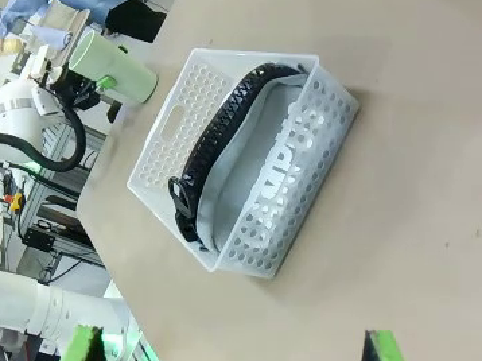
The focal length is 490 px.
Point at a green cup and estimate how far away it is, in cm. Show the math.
Pixel: (98, 58)
Endpoints: (77, 47), (152, 93)
Size in pixels = sqrt((152 - 77)^2 + (93 - 47)^2) = 88 px
Actual size ≈ 17.4 cm
Depth = focal length * actual size / size in pixels = 490 * 17.4 / 88 = 96.9 cm
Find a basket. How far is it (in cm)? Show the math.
Pixel: (317, 124)
Endpoints: (188, 250), (288, 54)
Size in pixels = sqrt((288 - 188)^2 + (250 - 54)^2) = 220 px
Actual size ≈ 21.2 cm
Depth = focal length * actual size / size in pixels = 490 * 21.2 / 220 = 47.2 cm
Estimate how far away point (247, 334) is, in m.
0.465
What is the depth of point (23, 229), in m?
2.098
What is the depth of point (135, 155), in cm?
89.0
